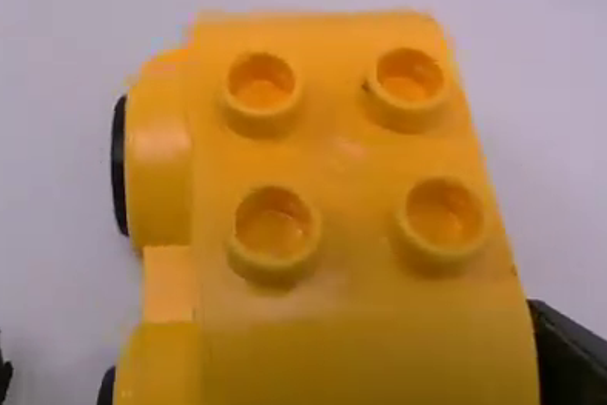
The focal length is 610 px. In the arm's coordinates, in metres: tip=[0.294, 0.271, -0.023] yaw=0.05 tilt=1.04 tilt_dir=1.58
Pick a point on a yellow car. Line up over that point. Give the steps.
Yellow car: pixel (356, 371)
Spot straight below the gripper: (255, 339)
Offset right in the picture: about 0.011 m
Offset up in the picture: about -0.010 m
Picture right, in the arm's axes = (cos(yaw), sin(yaw)) = (cos(0.05), sin(0.05)) = (0.999, 0.050)
Picture up, in the arm's axes = (-sin(yaw), cos(yaw)) = (-0.050, 0.999)
Move = offset right * picture right + offset up * picture up = 0.011 * (0.999, 0.050) + (-0.010) * (-0.050, 0.999) = (0.011, -0.009) m
New position = tip + move = (0.294, 0.271) + (0.011, -0.009) = (0.305, 0.262) m
Distance to move = sqrt(0.011^2 + (-0.009)^2) = 0.014 m
Lined up already (within 0.02 m)? 0.014 < 0.02, so yes
